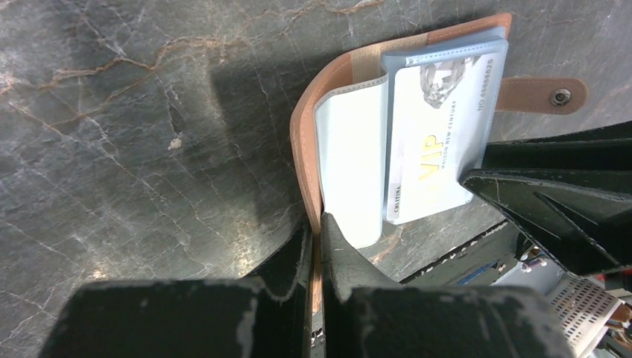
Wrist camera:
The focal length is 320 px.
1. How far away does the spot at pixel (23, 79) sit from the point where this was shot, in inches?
3.3 in.
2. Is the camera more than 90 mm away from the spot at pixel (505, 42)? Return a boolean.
True
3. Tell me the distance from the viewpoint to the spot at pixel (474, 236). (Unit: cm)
31.6 cm.
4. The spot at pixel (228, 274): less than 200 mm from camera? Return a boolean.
True
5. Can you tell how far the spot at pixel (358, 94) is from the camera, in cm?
12.6 cm.
